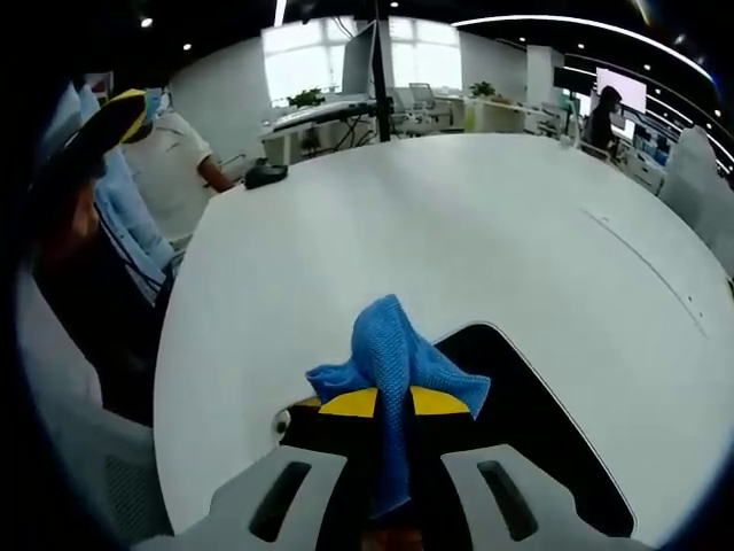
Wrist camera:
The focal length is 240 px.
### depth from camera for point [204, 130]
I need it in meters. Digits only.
2.405

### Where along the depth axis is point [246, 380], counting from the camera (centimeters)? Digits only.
14.4

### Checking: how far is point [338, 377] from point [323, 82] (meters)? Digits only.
4.547

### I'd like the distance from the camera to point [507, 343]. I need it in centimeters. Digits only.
14.0

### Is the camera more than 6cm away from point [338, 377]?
yes

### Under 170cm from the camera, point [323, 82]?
no

